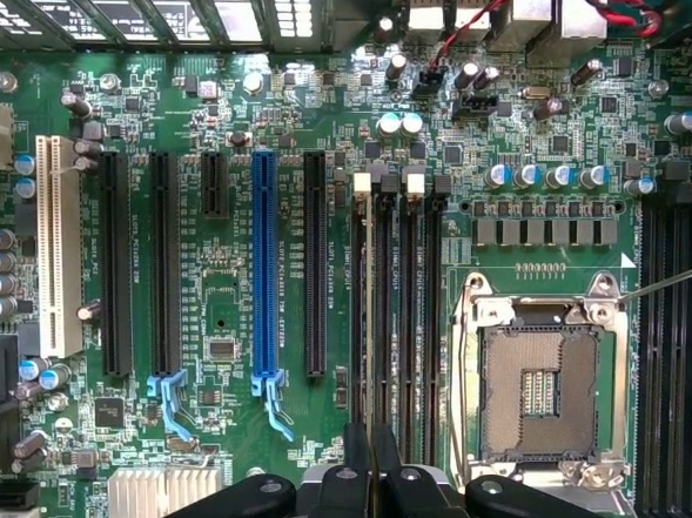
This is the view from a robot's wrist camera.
| pixel x=630, y=463 depth | 8.0 inches. |
| direct distance the CPU socket near x=542, y=382–pixel x=528, y=114 | 4.5 inches. |
| the CPU socket near x=542, y=382 distance from viewpoint | 7.9 inches. |
